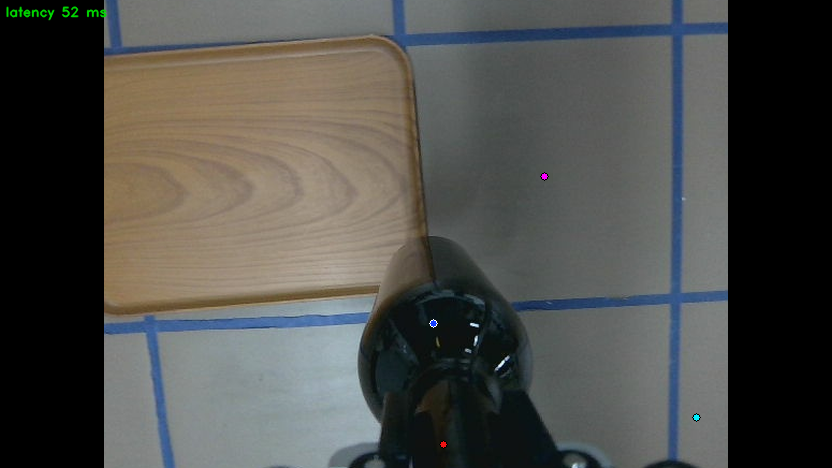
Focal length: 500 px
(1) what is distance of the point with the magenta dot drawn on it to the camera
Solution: About 17.6 inches.
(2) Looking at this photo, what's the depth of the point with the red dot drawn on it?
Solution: About 5.1 inches.
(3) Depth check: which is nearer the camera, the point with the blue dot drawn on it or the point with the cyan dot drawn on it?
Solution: The point with the blue dot drawn on it.
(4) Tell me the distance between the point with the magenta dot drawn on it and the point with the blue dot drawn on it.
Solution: About 11.5 inches.
